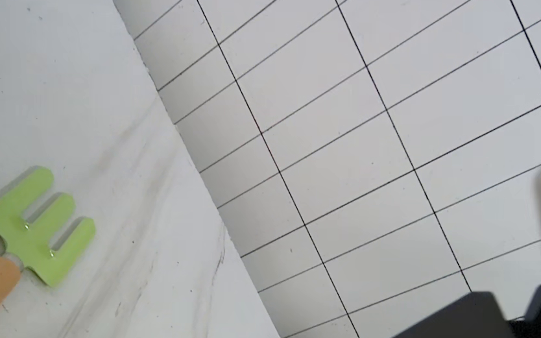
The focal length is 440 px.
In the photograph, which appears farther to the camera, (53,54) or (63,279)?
(53,54)

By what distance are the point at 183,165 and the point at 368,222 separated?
267mm

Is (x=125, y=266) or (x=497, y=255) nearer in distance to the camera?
(x=125, y=266)

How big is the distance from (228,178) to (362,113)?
0.681ft

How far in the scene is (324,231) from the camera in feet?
2.081

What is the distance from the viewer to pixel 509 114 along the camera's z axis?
1.879 feet

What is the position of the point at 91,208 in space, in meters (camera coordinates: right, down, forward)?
(-0.165, 0.035, 0.388)

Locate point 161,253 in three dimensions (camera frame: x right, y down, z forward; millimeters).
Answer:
(-118, 87, 455)

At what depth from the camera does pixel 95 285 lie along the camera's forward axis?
34.5 centimetres

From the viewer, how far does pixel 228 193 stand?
66.4 cm

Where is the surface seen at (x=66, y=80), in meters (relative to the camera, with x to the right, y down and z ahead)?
(-0.209, -0.082, 0.446)

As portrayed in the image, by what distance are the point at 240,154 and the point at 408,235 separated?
259 mm

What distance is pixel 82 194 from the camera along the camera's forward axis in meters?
0.385

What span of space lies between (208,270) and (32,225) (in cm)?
25.7

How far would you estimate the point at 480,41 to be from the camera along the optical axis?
0.578 metres

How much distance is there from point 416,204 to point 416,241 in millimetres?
48

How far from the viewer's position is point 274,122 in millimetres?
642

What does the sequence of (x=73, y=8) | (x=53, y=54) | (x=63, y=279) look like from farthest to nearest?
(x=73, y=8) → (x=53, y=54) → (x=63, y=279)

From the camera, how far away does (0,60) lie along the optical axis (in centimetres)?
37.2

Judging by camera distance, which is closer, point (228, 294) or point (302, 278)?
point (228, 294)

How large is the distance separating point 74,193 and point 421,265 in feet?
1.492

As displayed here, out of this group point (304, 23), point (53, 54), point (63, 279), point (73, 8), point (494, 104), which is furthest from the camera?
point (304, 23)

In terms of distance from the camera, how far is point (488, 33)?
1.887 ft
